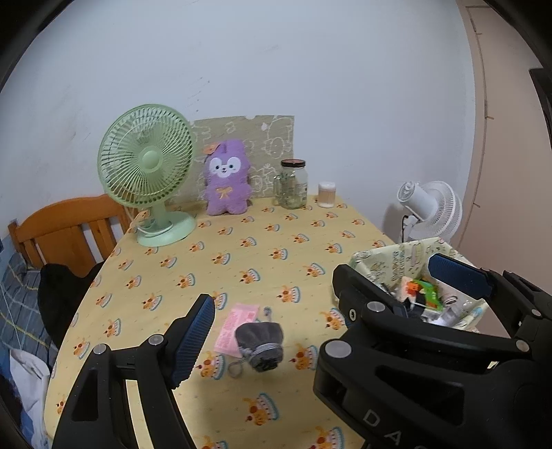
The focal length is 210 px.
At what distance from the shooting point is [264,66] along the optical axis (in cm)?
48.9

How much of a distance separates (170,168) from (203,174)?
264mm

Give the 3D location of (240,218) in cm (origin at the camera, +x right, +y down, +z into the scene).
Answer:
(-10.5, -6.5, 58.3)

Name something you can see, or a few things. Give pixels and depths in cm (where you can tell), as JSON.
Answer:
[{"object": "table", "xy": [262, 249], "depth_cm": 44.8}, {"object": "grey drawstring pouch", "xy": [263, 341], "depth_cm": 21.9}, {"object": "pink packet", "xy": [234, 327]}]

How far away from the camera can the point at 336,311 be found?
302 mm

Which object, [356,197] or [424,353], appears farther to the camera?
[356,197]

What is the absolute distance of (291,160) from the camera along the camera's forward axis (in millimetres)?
591

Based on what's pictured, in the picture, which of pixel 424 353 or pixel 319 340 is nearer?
pixel 424 353

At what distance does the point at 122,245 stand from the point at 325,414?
0.573 metres

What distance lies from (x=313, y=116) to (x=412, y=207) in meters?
0.478

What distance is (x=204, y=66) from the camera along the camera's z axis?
0.451 metres

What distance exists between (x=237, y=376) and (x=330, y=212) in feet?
1.699

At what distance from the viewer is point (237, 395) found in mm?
191

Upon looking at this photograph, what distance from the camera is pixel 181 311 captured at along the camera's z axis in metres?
0.297

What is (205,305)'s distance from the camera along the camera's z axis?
0.103 meters

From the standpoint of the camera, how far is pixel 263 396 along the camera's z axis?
19.2 centimetres

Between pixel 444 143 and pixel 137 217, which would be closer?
pixel 137 217

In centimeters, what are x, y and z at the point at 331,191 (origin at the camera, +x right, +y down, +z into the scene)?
(16.3, -15.3, 62.4)
